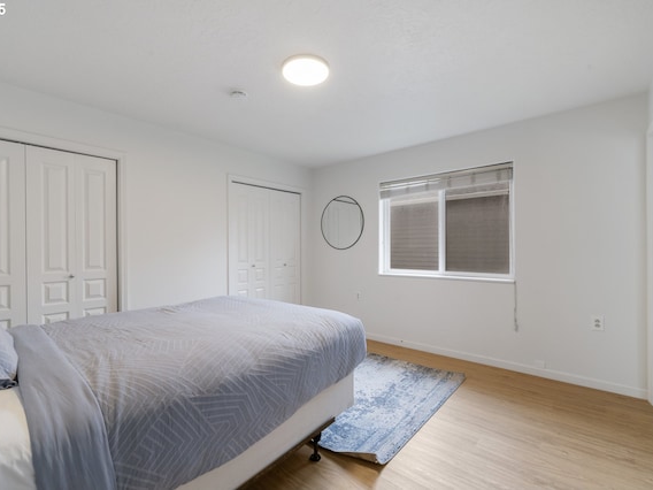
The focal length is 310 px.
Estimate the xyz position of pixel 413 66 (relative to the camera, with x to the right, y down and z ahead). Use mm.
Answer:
(571, -1183, 2075)

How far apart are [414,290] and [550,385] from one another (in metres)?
1.51

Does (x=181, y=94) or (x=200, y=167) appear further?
(x=200, y=167)

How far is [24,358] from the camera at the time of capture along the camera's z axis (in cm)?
118

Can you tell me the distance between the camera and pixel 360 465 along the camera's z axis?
1.77m

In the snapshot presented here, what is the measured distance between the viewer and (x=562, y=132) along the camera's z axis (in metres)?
2.83

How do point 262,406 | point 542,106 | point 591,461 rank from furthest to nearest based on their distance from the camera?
point 542,106, point 591,461, point 262,406

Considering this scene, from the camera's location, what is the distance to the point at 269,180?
4158 millimetres

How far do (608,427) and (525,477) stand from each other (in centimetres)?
94

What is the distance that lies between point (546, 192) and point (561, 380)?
1.69 metres

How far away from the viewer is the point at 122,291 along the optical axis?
9.27 feet

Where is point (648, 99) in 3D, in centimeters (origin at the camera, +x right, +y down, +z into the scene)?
(248, -112, 245)

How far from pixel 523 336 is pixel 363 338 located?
1.91 m

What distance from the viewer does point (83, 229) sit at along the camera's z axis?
2.66 m

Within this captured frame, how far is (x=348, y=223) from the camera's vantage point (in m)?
4.38

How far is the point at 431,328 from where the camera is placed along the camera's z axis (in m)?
3.60

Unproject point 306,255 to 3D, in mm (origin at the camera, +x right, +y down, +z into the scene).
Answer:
(-314, 167, 4745)

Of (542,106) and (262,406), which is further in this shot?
(542,106)

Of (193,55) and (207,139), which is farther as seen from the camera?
(207,139)

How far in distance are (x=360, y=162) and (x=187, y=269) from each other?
8.42 ft

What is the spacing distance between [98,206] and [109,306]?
911 mm

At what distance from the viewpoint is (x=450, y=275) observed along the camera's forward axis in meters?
3.58

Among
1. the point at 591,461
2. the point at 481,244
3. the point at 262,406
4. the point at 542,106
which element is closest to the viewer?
the point at 262,406
